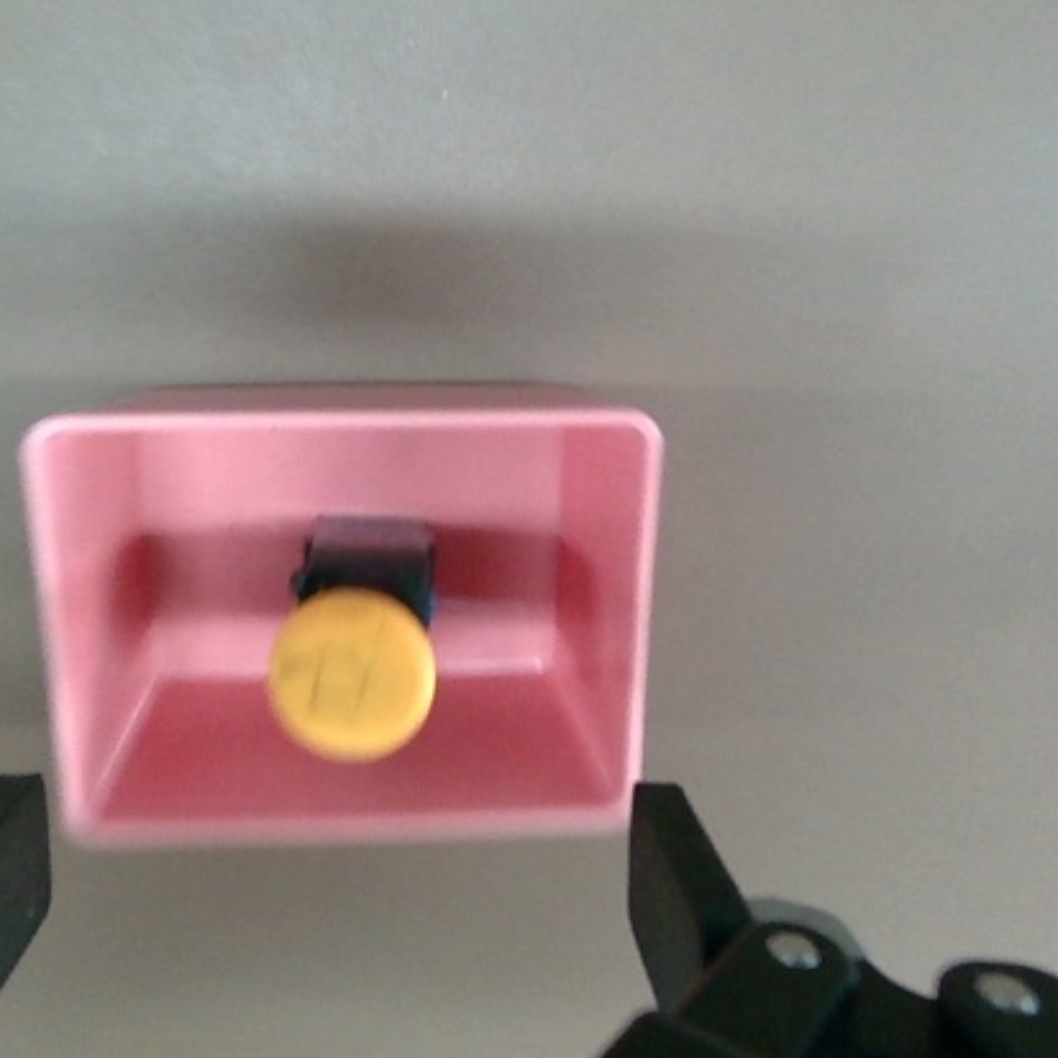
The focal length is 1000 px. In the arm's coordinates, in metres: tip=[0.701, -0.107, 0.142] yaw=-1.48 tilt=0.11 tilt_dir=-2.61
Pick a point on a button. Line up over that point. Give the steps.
Button: pixel (349, 680)
Going straight down, the gripper lands at: (349, 653)
Gap right in the picture ~ 0.000 m
Gap up in the picture ~ -0.007 m
Picture right, in the arm's axes = (cos(yaw), sin(yaw)) = (cos(-1.48), sin(-1.48)) = (0.091, -0.996)
Picture up, in the arm's axes = (-sin(yaw), cos(yaw)) = (0.996, 0.091)
Move = gap right * picture right + gap up * picture up = 0.000 * (0.091, -0.996) + (-0.007) * (0.996, 0.091) = (-0.007, -0.001) m
Goal = tip + move = (0.701, -0.107) + (-0.007, -0.001) = (0.694, -0.108) m
Distance to move = sqrt((-0.007)**2 + (-0.001)**2) = 0.007 m
Lined up already (within 0.02 m)? 0.007 < 0.02, so yes
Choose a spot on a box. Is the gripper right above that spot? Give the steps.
Box: pixel (78, 598)
Going straight down, the gripper lands at: (349, 653)
Gap right in the picture ~ -0.066 m
Gap up in the picture ~ 0.007 m
Picture right, in the arm's axes = (cos(yaw), sin(yaw)) = (cos(-1.48), sin(-1.48)) = (0.091, -0.996)
Picture up, in the arm's axes = (-sin(yaw), cos(yaw)) = (0.996, 0.091)
Move = gap right * picture right + gap up * picture up = -0.066 * (0.091, -0.996) + 0.007 * (0.996, 0.091) = (0.001, 0.066) m
Goal = tip + move = (0.701, -0.107) + (0.001, 0.066) = (0.702, -0.041) m
Distance to move = sqrt(0.001**2 + 0.066**2) = 0.066 m
Lined up (within 0.02 m)? 0.066 >= 0.02, so no
